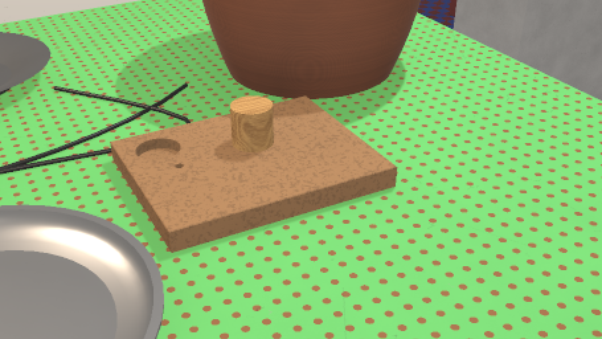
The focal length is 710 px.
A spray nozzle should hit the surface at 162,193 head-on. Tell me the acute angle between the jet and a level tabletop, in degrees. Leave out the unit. 90
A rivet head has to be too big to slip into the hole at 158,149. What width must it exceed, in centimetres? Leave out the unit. 3
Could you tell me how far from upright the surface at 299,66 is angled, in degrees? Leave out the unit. 17
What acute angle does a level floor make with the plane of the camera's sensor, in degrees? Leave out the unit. 60
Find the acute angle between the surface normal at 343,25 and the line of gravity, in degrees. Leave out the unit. 79
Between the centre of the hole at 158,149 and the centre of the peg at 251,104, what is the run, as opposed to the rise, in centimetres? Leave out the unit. 6
